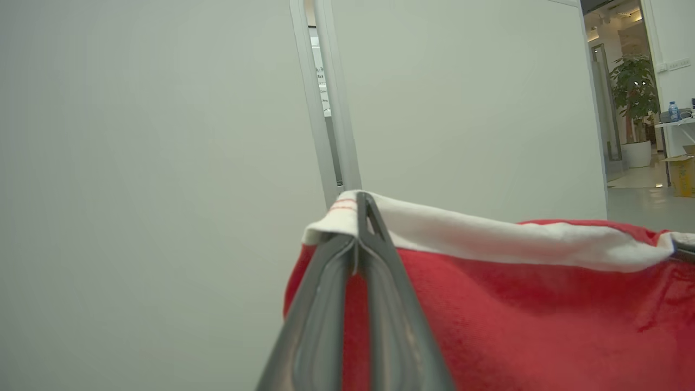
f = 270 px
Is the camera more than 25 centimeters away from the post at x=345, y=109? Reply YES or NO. YES
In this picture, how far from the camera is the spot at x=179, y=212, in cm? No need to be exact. 44
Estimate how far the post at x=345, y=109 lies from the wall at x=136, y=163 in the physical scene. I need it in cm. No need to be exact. 38
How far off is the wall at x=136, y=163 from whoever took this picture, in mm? 413
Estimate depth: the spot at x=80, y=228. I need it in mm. 383
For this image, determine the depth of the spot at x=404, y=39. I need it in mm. 600
